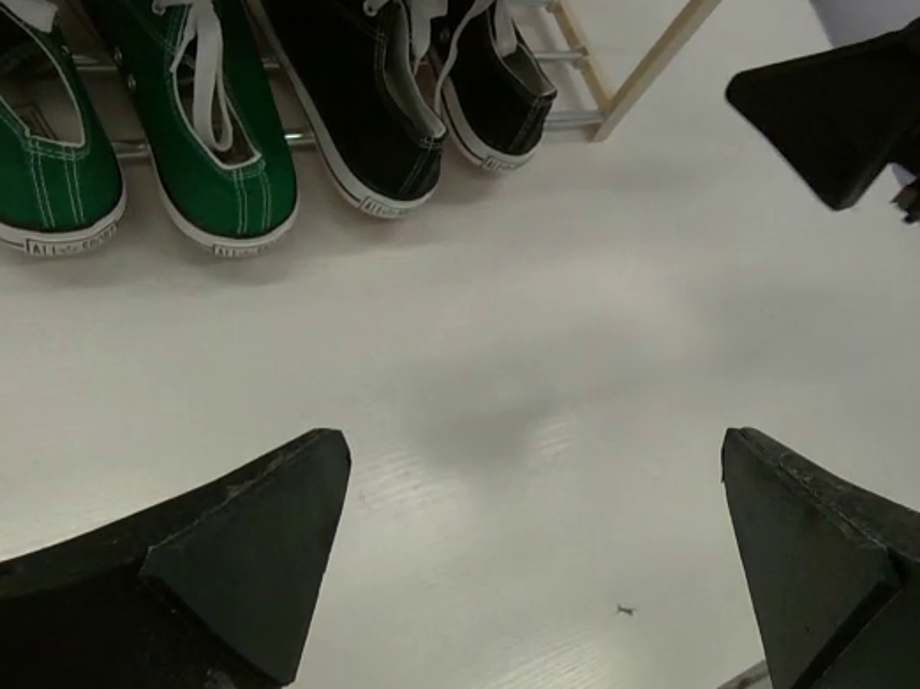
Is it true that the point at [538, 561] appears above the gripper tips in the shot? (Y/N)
N
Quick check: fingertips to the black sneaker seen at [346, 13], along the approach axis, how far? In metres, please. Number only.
0.324
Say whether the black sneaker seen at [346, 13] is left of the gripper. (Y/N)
Y
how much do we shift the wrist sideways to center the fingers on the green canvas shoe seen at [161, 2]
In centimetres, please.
18.4 left
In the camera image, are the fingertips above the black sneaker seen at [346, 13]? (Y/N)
N
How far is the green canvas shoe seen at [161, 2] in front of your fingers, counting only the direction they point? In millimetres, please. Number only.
259
